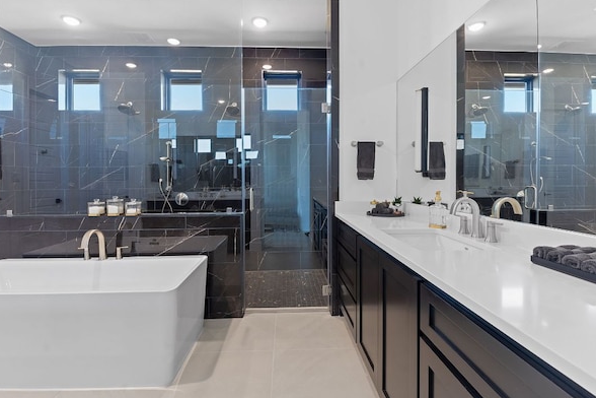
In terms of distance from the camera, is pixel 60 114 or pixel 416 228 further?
pixel 60 114

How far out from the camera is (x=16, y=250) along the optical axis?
2891 millimetres

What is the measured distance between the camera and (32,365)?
1912 mm

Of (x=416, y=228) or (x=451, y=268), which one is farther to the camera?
(x=416, y=228)

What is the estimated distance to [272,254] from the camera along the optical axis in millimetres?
3996

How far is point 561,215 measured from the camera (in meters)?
1.36

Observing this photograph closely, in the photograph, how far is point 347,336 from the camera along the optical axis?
257 centimetres

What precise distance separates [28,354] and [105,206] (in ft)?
4.94

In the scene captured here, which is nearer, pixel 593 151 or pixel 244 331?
pixel 593 151

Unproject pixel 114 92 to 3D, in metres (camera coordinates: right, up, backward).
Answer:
(-1.85, 1.07, -3.27)

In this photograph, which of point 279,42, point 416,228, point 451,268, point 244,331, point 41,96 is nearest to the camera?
point 451,268

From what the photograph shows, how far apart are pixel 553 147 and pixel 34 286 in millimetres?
3559

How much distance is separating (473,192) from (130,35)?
340 centimetres

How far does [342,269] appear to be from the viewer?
274 cm

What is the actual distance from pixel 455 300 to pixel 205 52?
3187 millimetres

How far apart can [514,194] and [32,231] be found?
12.0 ft

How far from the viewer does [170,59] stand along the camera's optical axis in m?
3.28

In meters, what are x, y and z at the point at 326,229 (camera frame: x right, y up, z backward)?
(0.29, -0.31, -3.28)

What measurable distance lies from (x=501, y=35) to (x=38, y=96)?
3908 millimetres

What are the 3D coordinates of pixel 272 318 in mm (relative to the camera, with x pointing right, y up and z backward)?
(-229, -1056, -2930)

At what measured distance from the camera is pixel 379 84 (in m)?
2.98

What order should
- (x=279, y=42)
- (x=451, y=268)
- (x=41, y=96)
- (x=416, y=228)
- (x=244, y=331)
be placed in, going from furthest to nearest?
1. (x=279, y=42)
2. (x=41, y=96)
3. (x=244, y=331)
4. (x=416, y=228)
5. (x=451, y=268)

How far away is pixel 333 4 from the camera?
9.57ft
